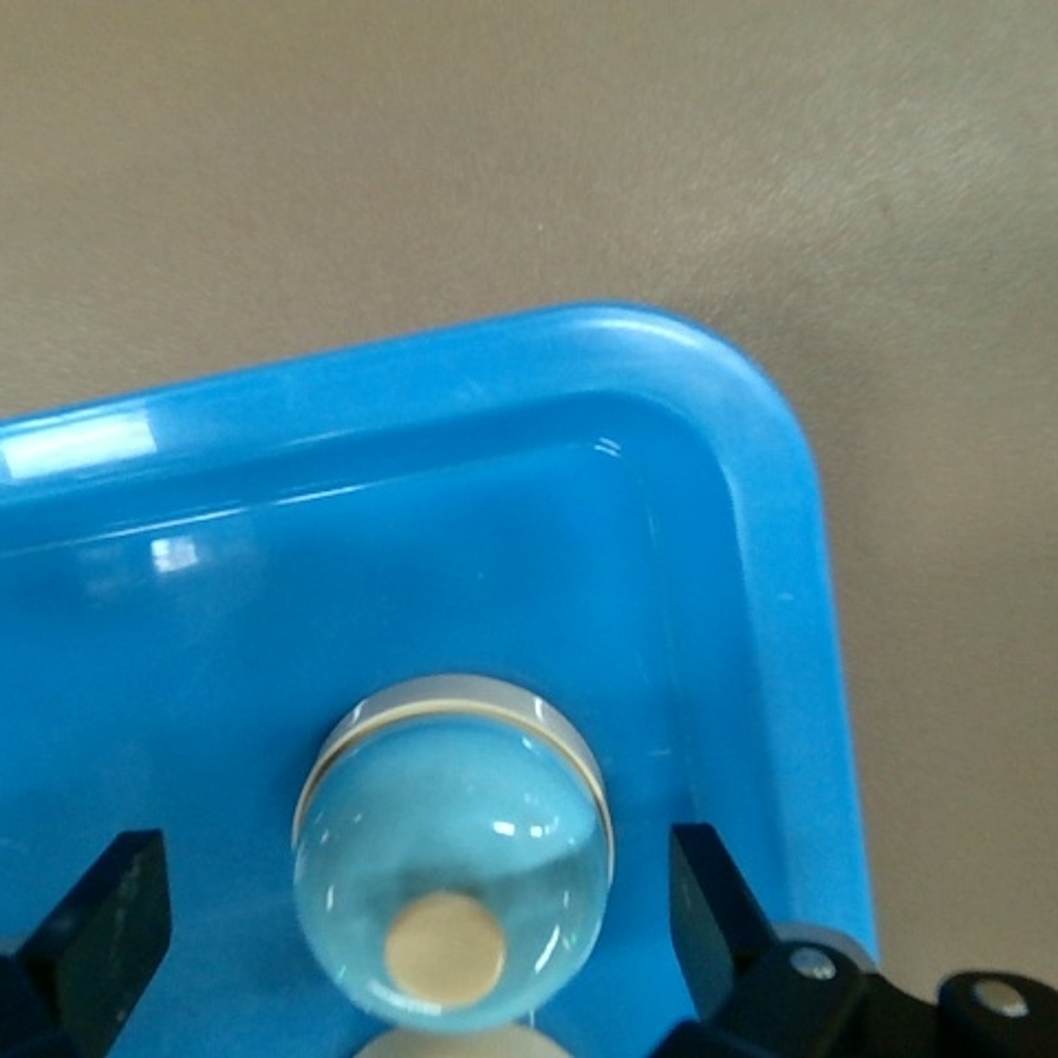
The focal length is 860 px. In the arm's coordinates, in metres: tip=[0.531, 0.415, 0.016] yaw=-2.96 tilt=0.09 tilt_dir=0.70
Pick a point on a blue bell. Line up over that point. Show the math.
Blue bell: at (450, 823)
Spot straight below the gripper: (418, 842)
Error right in the picture ≈ 0.008 m
Error up in the picture ≈ 0.013 m
Picture right, in the arm's axes = (cos(yaw), sin(yaw)) = (cos(-2.96), sin(-2.96)) = (-0.984, -0.181)
Picture up, in the arm's axes = (-sin(yaw), cos(yaw)) = (0.181, -0.984)
Move = error right × picture right + error up × picture up = 0.008 × (-0.984, -0.181) + 0.013 × (0.181, -0.984) = (-0.006, -0.014) m
Target = tip + move = (0.531, 0.415) + (-0.006, -0.014) = (0.525, 0.401) m
Distance to move = √((-0.006)² + (-0.014)²) = 0.015 m
Already lined up (within 0.02 m)? 0.015 < 0.02, so yes
